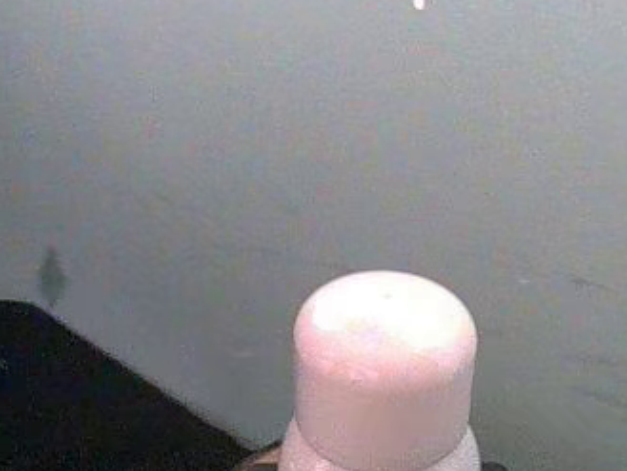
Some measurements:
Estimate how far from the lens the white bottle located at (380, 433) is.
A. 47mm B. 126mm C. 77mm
B
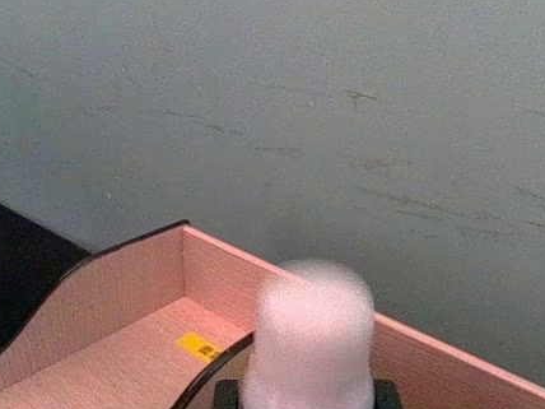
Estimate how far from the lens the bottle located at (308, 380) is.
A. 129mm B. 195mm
A
